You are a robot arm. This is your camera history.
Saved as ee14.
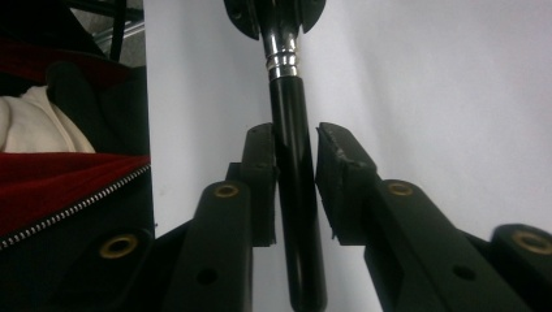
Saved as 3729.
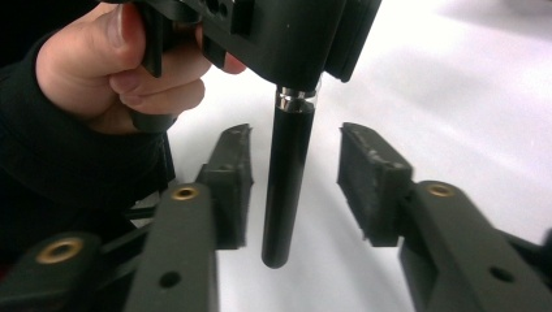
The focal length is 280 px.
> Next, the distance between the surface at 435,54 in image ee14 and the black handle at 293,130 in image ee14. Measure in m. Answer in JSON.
{"estimate_m": 0.117}
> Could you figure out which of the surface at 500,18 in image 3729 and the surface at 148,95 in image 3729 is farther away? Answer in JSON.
{"estimate": "surface at 500,18 in image 3729"}
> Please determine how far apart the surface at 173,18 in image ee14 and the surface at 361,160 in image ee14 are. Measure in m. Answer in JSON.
{"estimate_m": 0.212}
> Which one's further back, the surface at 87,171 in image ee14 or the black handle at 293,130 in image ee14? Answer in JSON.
{"estimate": "surface at 87,171 in image ee14"}
